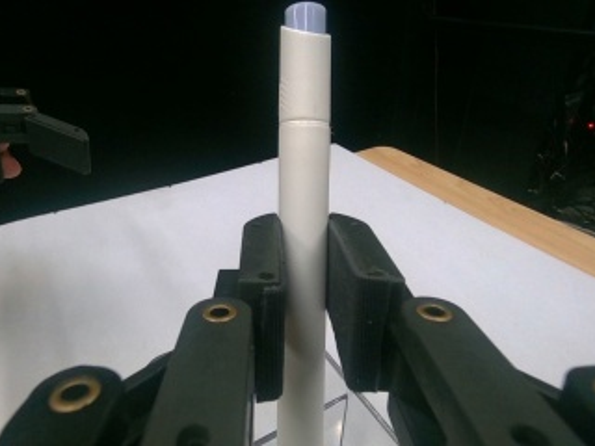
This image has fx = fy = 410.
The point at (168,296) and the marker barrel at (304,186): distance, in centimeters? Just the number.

25.4

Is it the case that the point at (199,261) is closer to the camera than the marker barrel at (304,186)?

No.

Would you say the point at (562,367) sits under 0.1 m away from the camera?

No.

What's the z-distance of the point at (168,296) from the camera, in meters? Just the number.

0.315

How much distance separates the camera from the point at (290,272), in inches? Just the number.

3.9

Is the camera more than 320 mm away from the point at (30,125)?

No.

